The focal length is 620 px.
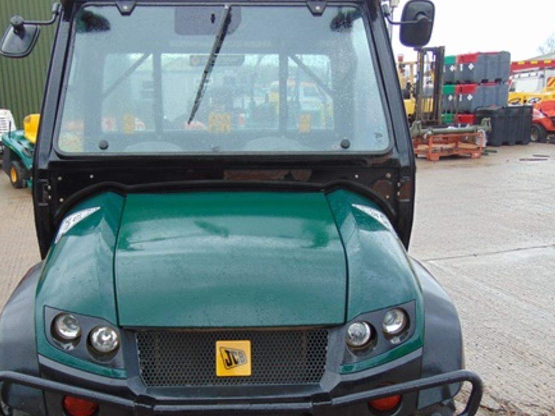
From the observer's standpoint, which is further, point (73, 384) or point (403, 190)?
point (403, 190)

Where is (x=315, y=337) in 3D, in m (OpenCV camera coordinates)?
(0.13, 0.43, 2.07)

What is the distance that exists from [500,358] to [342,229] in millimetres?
2220

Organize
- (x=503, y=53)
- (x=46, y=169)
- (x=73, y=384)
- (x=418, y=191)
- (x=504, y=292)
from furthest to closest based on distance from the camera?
(x=503, y=53), (x=418, y=191), (x=504, y=292), (x=46, y=169), (x=73, y=384)

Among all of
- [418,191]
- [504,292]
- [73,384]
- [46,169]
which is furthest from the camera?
[418,191]

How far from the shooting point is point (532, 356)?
4.14 meters

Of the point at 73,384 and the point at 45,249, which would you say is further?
the point at 45,249

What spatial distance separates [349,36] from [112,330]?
1.88 metres

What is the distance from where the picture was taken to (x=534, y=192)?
10912 mm

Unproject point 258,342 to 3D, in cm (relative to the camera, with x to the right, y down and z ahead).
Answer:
(-6, 45, 205)

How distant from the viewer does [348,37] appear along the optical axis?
3095mm

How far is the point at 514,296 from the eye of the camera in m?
5.35

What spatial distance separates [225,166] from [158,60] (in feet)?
2.13

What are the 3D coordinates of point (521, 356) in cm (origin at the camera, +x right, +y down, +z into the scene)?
(159, 97, 412)

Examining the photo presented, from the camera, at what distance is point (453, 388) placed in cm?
218

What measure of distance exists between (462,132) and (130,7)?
14710 mm

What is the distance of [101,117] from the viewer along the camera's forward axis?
2.90 metres

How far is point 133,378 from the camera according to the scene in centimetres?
195

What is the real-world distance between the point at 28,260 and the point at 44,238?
12.3ft

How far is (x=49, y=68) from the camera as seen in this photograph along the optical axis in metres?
2.86

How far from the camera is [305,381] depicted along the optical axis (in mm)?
2044

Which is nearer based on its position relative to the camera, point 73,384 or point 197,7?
point 73,384

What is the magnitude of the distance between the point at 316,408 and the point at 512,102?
24161mm
